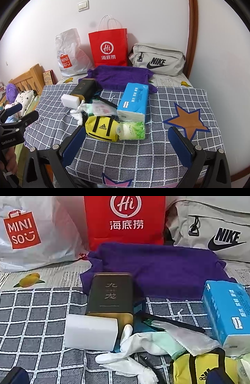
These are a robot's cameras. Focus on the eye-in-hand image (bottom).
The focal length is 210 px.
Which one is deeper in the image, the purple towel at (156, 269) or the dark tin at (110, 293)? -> purple towel
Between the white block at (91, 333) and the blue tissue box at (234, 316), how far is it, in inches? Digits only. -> 9.4
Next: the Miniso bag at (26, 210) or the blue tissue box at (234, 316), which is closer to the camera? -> blue tissue box
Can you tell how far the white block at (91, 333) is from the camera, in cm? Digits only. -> 32.2
